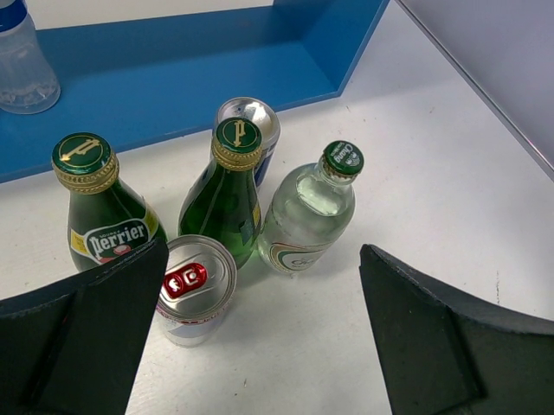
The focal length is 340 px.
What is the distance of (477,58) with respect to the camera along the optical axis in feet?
2.096

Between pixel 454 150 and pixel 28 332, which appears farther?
pixel 454 150

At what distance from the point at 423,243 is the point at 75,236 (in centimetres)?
36.5

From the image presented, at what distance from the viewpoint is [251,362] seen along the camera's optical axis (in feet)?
0.997

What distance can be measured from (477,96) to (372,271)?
1.944ft

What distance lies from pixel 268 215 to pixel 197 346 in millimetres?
133

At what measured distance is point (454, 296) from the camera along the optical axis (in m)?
0.088

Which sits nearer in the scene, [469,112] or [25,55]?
[25,55]

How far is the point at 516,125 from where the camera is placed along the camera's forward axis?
617 millimetres

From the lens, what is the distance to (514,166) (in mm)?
517

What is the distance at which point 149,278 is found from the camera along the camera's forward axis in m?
0.131

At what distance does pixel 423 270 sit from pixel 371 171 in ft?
0.455

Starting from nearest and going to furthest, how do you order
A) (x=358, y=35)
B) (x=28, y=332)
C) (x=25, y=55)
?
(x=28, y=332)
(x=25, y=55)
(x=358, y=35)

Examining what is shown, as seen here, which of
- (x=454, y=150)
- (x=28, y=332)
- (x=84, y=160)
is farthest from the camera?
(x=454, y=150)

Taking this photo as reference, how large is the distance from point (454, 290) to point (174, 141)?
35.9 centimetres

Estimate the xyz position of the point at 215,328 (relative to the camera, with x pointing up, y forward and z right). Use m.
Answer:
(-0.105, 0.300, -0.053)

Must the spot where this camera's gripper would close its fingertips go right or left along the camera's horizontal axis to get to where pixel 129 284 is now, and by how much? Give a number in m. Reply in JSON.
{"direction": "left", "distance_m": 0.043}

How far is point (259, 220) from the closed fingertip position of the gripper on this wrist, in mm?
111

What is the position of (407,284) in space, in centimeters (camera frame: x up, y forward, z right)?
(-2.2, 9.6, 3.8)

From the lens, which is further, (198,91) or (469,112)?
(469,112)

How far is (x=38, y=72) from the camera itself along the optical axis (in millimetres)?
332

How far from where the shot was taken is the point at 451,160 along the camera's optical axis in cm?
49.1

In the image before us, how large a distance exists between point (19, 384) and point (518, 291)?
1.611 feet

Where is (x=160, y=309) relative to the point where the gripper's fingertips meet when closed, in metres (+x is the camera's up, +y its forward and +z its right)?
(-0.036, 0.034, -0.057)

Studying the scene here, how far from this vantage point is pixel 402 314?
0.099 metres

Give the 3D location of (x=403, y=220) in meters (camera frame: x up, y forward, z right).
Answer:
(-0.014, 0.418, 0.158)

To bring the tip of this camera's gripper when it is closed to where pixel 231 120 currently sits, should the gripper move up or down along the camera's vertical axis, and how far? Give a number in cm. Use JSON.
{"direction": "up", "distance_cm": 6.7}
